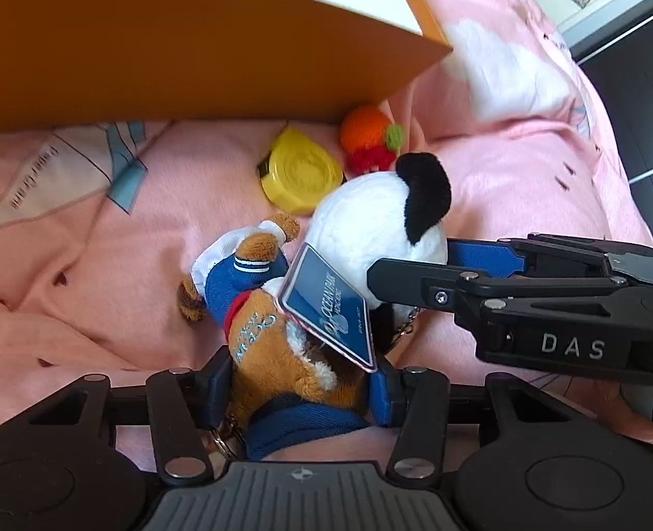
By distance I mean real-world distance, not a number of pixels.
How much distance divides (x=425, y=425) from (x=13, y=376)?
0.147 metres

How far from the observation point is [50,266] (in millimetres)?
170

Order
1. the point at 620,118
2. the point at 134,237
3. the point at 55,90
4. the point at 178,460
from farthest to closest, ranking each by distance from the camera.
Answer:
the point at 620,118 → the point at 134,237 → the point at 55,90 → the point at 178,460

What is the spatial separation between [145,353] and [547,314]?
18.1cm

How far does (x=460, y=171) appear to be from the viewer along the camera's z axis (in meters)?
0.283

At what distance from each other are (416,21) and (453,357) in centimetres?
23.3

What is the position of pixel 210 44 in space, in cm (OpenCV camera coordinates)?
(-5.7, -11.2, 16.8)

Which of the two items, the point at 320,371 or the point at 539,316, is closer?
the point at 539,316

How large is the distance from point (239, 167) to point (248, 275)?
10.8 cm

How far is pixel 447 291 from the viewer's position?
150 millimetres

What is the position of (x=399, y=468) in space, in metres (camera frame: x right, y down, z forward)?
(0.013, 0.036, 0.062)

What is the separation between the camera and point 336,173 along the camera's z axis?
0.262 meters

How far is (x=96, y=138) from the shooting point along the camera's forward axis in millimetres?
195

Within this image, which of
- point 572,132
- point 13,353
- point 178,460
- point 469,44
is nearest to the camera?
point 178,460

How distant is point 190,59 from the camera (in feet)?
0.572

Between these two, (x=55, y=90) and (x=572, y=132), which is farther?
(x=572, y=132)

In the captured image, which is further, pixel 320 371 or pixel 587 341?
pixel 320 371

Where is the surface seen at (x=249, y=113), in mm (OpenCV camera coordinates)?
(-52, -104, 250)

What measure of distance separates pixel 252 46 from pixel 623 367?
21.4 cm

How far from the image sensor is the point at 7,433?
0.053 meters

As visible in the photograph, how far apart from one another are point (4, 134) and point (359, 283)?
21.6cm

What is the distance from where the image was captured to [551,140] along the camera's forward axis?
0.316 m

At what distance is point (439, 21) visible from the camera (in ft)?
0.940
